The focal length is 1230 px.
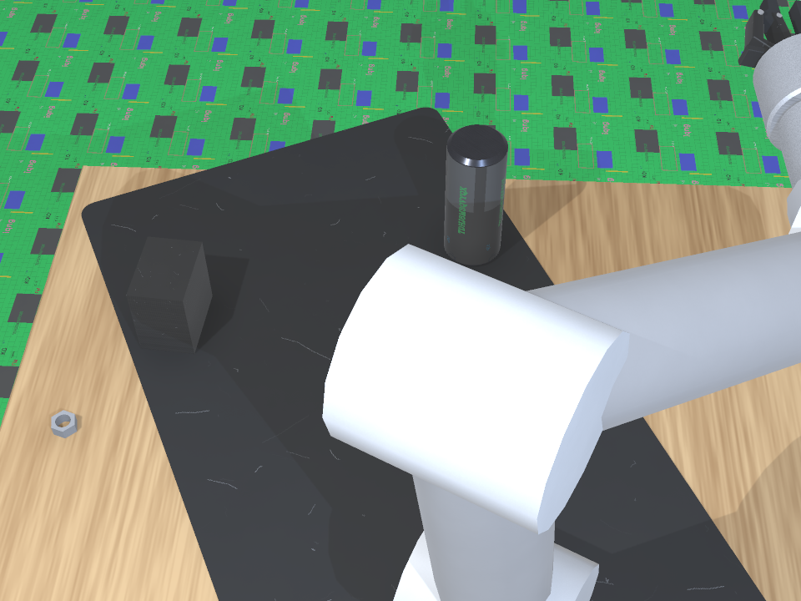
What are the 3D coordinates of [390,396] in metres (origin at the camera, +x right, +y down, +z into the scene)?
(-0.004, 0.041, 0.522)

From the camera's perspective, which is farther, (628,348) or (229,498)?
(229,498)

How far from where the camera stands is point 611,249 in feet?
3.808

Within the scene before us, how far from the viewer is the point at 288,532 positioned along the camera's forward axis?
3.173ft

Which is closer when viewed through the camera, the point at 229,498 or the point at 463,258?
the point at 229,498

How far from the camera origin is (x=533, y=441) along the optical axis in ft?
1.637

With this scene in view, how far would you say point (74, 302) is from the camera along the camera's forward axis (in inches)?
44.26

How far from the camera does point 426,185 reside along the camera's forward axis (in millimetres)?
1215

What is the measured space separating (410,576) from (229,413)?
30.9 centimetres

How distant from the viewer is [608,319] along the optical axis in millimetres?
569

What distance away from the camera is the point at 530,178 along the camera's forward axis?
2453 mm

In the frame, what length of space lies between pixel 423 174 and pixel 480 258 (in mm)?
136

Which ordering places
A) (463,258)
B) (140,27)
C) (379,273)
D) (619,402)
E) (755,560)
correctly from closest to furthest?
(379,273) → (619,402) → (755,560) → (463,258) → (140,27)

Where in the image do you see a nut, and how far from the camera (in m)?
(61, 419), 1.035 m

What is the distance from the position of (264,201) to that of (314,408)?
25.4 cm

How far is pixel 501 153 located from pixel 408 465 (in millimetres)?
553

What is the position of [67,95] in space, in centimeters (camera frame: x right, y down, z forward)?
(-71.1, -43.7, 262.7)

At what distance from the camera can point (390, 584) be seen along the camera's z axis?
937mm
